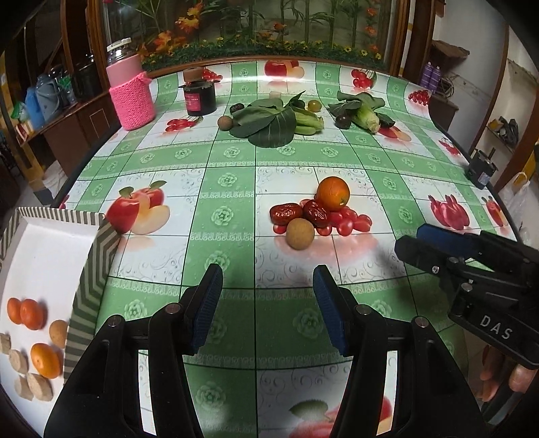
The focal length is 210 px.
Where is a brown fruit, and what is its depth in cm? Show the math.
Location: (300, 230)
Edge pixels: (297, 250), (302, 218)
Apparent size = √((302 − 297)² + (250 − 218)²) = 32 px
Actual size ≈ 2.6 cm
Distance from the camera = focal length × actual size ÷ apparent size = 210 × 2.6 ÷ 32 = 17.1 cm
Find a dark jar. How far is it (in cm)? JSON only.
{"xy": [199, 92], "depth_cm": 29.5}
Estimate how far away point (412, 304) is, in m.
0.137
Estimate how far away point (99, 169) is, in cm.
24.6
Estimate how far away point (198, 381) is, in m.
0.104
